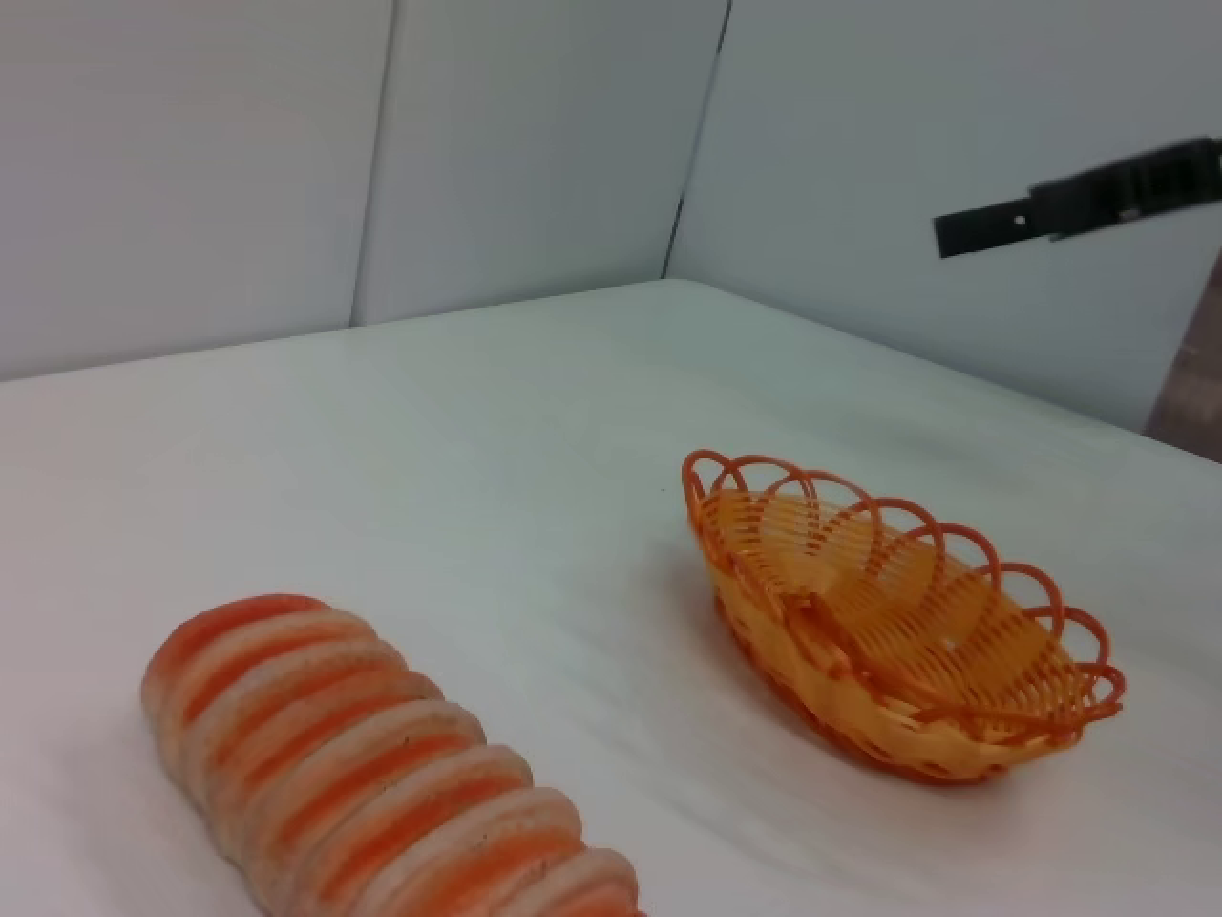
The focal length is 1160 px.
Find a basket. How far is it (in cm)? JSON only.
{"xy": [892, 640], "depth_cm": 42.3}
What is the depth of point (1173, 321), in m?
0.79
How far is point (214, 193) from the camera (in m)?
0.52
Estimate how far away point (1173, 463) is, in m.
0.76
